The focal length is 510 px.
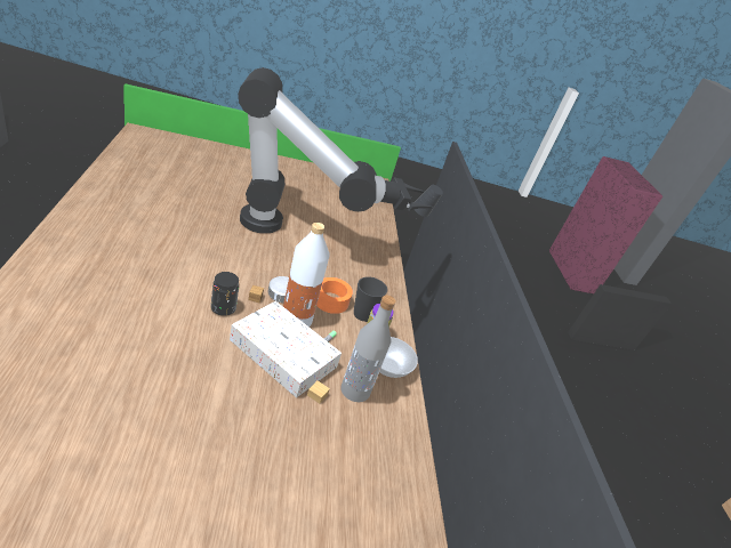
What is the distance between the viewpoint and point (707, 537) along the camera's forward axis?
83.89 inches

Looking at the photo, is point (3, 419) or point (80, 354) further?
point (80, 354)

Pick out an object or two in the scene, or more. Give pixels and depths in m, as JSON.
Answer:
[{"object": "block", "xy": [318, 392], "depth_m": 1.213}, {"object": "cup", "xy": [428, 200], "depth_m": 1.658}]

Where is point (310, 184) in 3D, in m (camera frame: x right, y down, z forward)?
(-0.221, -0.358, 2.051)

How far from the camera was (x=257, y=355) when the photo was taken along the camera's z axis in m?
1.25

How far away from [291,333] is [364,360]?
0.760 ft

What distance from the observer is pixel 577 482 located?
1014 millimetres

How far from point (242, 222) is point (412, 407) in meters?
0.84

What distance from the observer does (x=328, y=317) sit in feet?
4.79

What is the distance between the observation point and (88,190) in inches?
64.99

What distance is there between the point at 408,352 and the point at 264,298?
17.01 inches

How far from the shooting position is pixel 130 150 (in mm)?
1911

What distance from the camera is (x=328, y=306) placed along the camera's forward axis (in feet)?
4.81

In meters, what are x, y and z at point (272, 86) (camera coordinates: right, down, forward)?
(-0.260, -0.525, 1.435)

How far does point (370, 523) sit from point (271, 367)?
41.8 centimetres

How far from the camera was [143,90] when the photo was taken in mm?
1998

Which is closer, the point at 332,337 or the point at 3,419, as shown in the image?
the point at 3,419

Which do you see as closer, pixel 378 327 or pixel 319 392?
pixel 378 327
